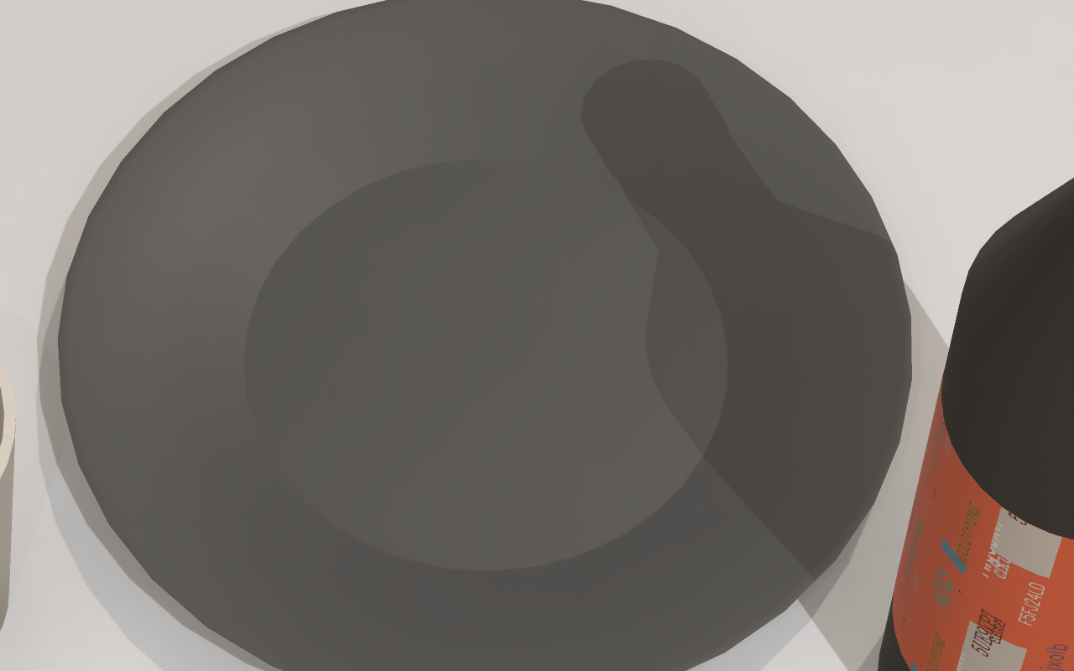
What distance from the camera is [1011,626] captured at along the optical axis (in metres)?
0.810

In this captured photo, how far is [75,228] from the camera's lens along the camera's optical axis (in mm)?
990

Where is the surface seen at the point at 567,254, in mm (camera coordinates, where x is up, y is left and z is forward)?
(24, -9, 982)

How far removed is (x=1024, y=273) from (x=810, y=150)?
0.844 ft

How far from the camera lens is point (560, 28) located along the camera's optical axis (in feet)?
3.314

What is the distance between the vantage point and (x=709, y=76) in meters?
1.001

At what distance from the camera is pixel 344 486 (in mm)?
939

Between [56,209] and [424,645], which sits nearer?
[424,645]

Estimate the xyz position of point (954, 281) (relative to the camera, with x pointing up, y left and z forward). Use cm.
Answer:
(1.6, -12.5, 98.4)

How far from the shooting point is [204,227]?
977mm

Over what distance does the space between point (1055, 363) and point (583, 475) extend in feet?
0.783

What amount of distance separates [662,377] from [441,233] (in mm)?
82

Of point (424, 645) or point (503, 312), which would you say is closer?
point (424, 645)

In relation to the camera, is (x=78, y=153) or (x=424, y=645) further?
(x=78, y=153)

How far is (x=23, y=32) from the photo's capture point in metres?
1.029

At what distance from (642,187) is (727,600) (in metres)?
0.148

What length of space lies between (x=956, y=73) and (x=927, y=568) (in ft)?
0.802

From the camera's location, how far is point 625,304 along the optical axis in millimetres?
973

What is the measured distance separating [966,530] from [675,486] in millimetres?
161

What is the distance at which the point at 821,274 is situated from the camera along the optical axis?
38.11 inches

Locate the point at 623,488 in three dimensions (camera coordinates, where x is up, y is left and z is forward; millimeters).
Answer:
(-44, -25, 940)
